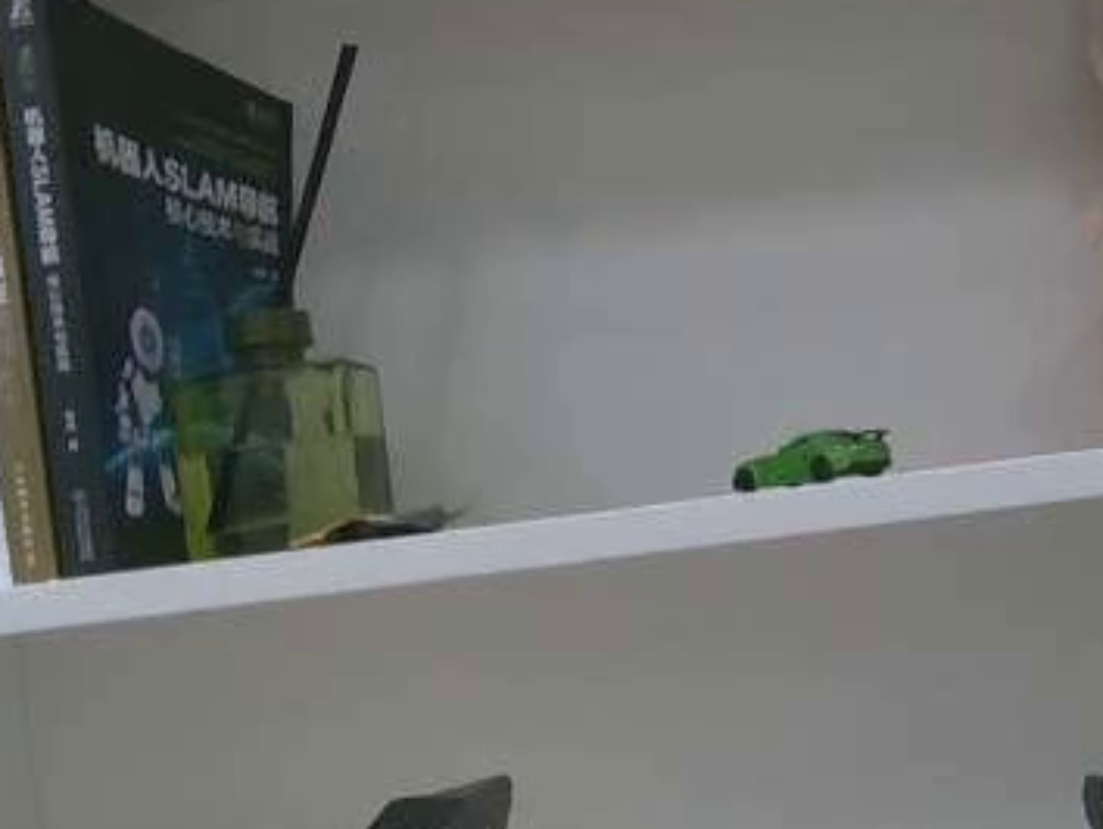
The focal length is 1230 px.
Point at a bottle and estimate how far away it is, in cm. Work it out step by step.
Pixel: (285, 431)
Endpoints: (179, 440), (380, 414)
Size in the image = √((380 - 179)² + (440 - 414)²) = 203 px
Physical size ≈ 9.5 cm
Distance = focal length × physical size / size in the image = 1230 × 9.5 / 203 = 57.6 cm
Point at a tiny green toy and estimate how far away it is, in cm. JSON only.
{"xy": [833, 453], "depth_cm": 55.3}
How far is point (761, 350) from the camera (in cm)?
70.6
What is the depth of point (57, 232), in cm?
52.2
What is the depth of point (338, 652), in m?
0.712
